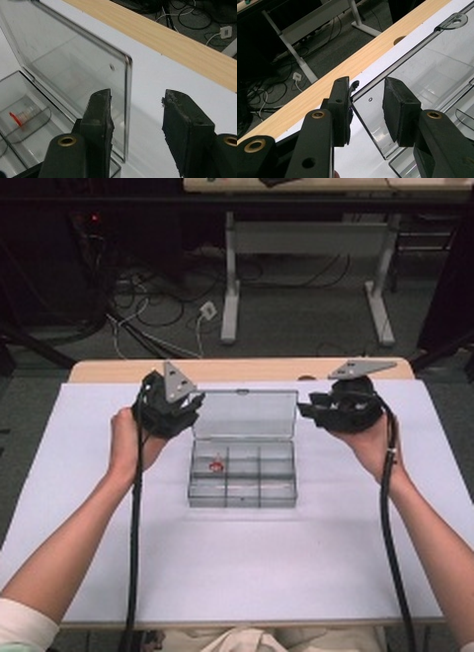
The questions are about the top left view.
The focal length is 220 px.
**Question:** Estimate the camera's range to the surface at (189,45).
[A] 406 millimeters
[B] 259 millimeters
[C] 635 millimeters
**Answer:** [A]

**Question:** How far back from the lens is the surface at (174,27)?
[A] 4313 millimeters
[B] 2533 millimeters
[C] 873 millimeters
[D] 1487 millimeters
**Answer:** [D]

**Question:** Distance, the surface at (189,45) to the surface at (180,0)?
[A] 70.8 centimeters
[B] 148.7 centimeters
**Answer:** [B]

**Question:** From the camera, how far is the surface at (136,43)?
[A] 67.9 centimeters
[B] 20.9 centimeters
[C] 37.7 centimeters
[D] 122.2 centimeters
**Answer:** [C]

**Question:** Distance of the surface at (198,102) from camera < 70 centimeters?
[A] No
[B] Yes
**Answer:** [B]

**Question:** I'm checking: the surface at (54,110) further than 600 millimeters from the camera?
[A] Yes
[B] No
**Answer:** [B]

